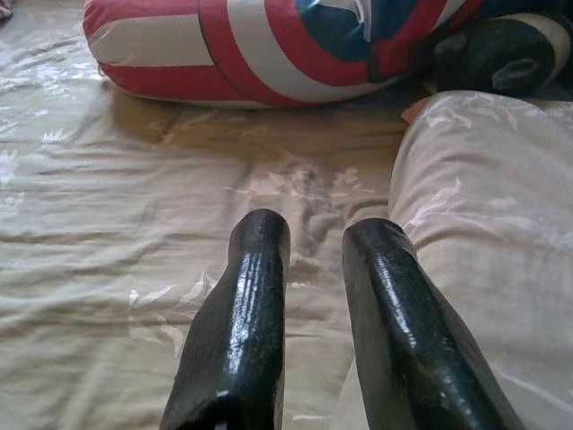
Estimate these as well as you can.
From the camera, how far is the spot at x=129, y=104? Answer in centimetres. Leave out the unit. -> 68.7
If I drew a straight line from the spot at x=71, y=96 to the spot at x=187, y=141, how long would it be? Answer in centimetres. Leave out the unit. -> 28.9
Is the distance from the camera to the spot at x=46, y=48 greater than the distance to the spot at x=560, y=211? -> Yes
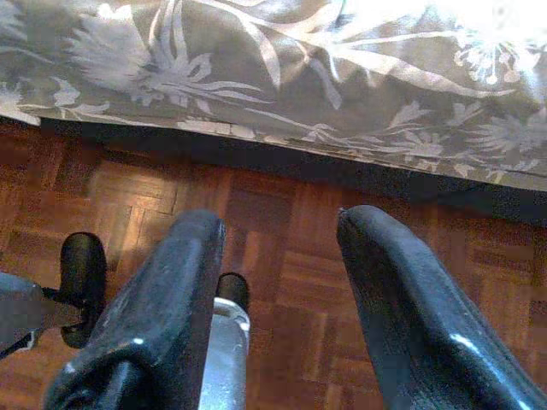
From the camera, how far is the spot at x=26, y=178? Answer in centimetres. Leave out the unit. -> 65.3
If I drew a straight line from the spot at x=226, y=26 to the spot at x=396, y=238, how long would it be? Answer in centimetres. Leave out the unit. -> 26.2
Is the distance from the camera to the spot at x=396, y=238 greater than the distance to the spot at x=226, y=26? -> No
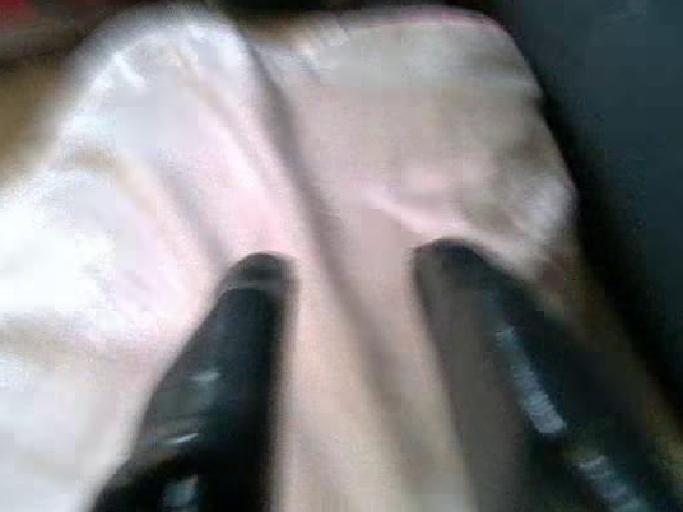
From the camera, how far is the spot at x=464, y=217? Answer in centimetres. Leave out the unit. -> 24.5
If I drew a straight line from the spot at x=142, y=248 to the spot at x=464, y=42, how long would it be? Answer in centimetres. Leave out the unit. -> 23.1
Is the distance from the camera to the spot at x=464, y=42 greater than the distance to the spot at x=55, y=280? -> Yes
